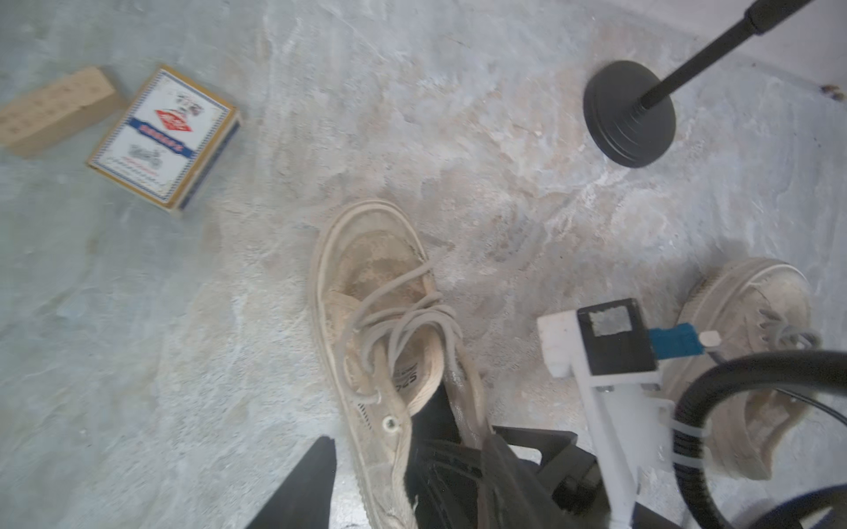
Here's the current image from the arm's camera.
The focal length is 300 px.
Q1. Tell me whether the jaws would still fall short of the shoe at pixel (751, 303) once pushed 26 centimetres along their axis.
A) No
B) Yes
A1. A

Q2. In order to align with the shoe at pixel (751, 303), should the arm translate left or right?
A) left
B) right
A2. B

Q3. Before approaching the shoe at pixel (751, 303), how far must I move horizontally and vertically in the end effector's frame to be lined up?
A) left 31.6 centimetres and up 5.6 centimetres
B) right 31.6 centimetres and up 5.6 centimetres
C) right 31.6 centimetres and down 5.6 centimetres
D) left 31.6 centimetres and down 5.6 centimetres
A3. C

